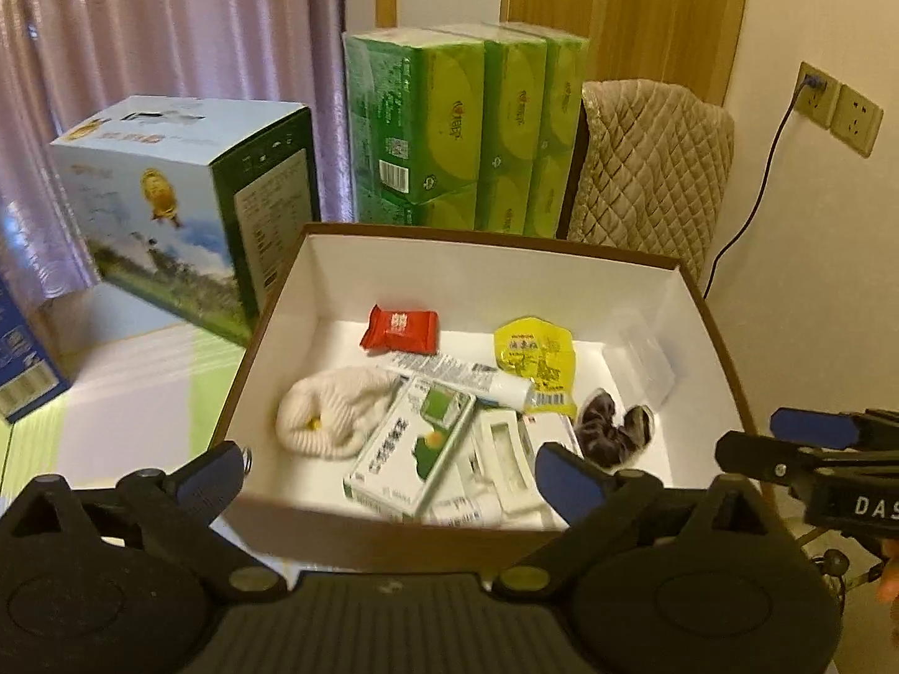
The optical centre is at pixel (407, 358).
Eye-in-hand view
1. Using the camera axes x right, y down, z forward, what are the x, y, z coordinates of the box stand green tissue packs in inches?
(2.4, -6.6, 14.0)
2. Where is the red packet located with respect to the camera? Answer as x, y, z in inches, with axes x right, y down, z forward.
(0.3, -0.2, 16.2)
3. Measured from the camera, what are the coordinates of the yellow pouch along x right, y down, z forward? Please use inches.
(5.1, 0.6, 15.7)
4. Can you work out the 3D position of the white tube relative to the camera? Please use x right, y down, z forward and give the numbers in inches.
(2.4, 1.2, 15.1)
